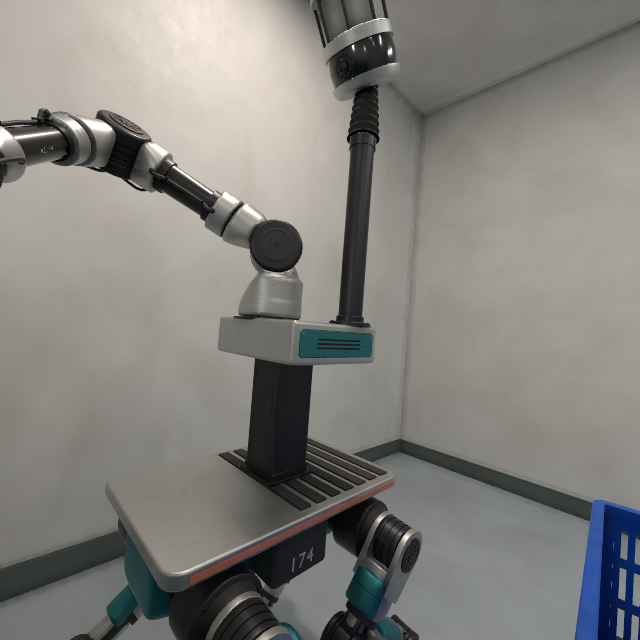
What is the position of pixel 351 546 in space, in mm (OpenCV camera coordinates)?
(67, 481, 705)

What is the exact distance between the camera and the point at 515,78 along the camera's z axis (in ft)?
7.26

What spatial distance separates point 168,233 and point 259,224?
0.84 m

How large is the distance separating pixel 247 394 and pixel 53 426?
0.75 meters

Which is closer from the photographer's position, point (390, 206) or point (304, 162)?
point (304, 162)

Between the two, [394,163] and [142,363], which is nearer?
[142,363]

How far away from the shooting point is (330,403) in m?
2.06

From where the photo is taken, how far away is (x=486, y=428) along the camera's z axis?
7.165ft

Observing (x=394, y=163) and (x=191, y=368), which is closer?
(x=191, y=368)

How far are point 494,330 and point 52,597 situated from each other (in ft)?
8.02

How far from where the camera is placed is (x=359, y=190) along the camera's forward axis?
0.70m

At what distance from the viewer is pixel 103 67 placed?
1.18m

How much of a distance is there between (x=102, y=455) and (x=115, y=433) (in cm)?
8.2

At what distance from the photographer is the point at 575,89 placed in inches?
77.55

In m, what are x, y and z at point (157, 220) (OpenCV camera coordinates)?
(-0.646, -0.396, 1.319)

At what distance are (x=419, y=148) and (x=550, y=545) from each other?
2.71m

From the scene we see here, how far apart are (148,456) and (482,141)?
2760mm

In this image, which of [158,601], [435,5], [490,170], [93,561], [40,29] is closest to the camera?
[158,601]

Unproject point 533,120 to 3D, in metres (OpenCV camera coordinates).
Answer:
(1.362, -1.273, 2.117)

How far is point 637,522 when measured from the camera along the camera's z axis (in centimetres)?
66.6

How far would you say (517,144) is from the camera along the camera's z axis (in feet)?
7.13

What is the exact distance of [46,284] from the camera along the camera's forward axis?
1088 millimetres

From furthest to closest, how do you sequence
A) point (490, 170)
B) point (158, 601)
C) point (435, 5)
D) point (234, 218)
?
point (490, 170) > point (435, 5) > point (234, 218) > point (158, 601)
